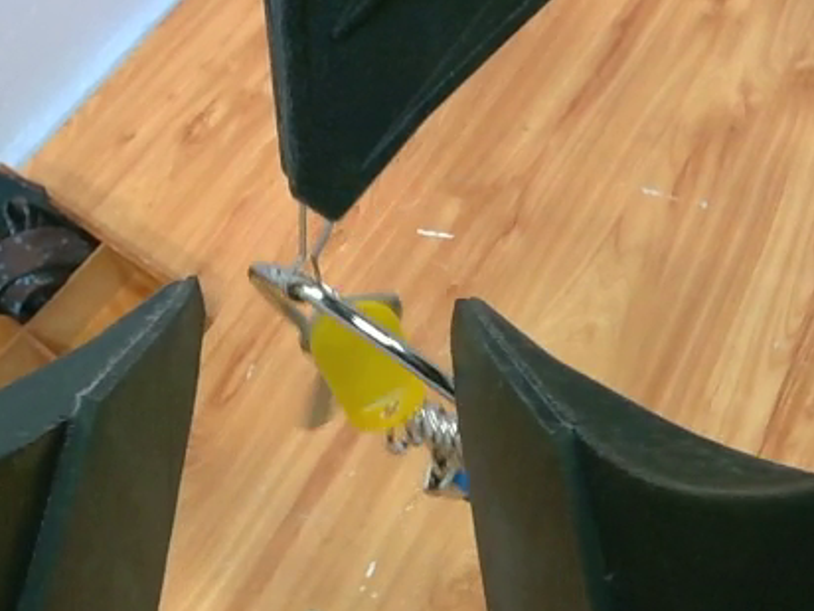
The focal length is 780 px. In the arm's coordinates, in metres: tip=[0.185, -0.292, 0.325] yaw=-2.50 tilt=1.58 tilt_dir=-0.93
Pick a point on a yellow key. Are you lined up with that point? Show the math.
Yellow key: pixel (376, 392)
Spot straight below the gripper: (370, 391)
Error right in the image ~ 0.001 m
Error up in the image ~ 0.001 m
Image right, in the arm's axes = (cos(yaw), sin(yaw)) = (cos(-2.50), sin(-2.50)) = (-0.801, -0.598)
Image up, in the arm's axes = (-sin(yaw), cos(yaw)) = (0.598, -0.801)
Move = error right * image right + error up * image up = 0.001 * (-0.801, -0.598) + 0.001 * (0.598, -0.801) = (0.000, -0.001) m
Goal = tip + move = (0.185, -0.292) + (0.000, -0.001) = (0.185, -0.293) m
Length of the move = sqrt(0.000**2 + (-0.001)**2) = 0.001 m
Lined up (within 0.02 m)? 0.001 < 0.02, so yes
